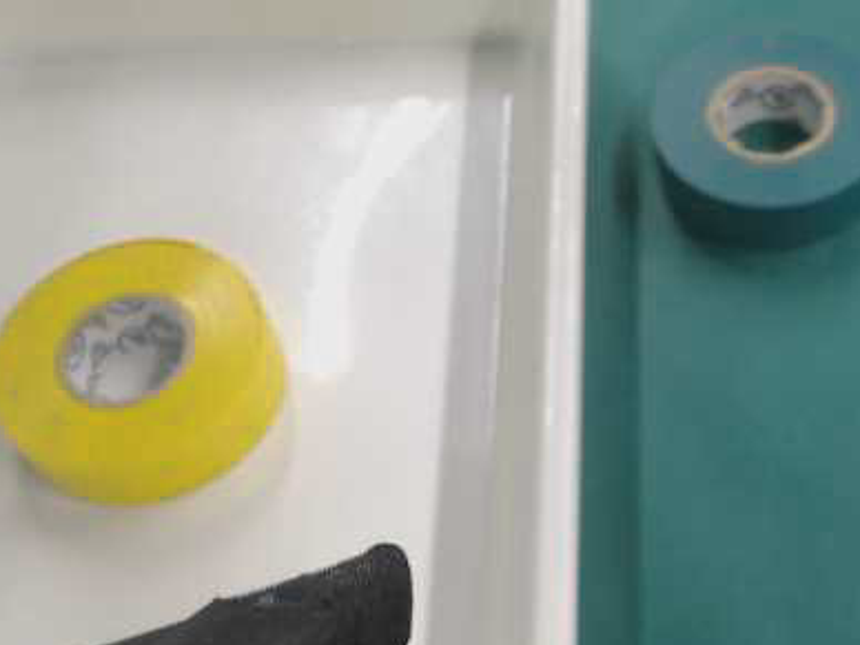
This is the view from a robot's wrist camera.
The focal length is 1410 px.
Q1. Determine whether the yellow roll @ <136, 366> is narrower than 3.3 centimetres. Return JSON.
A1. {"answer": false}

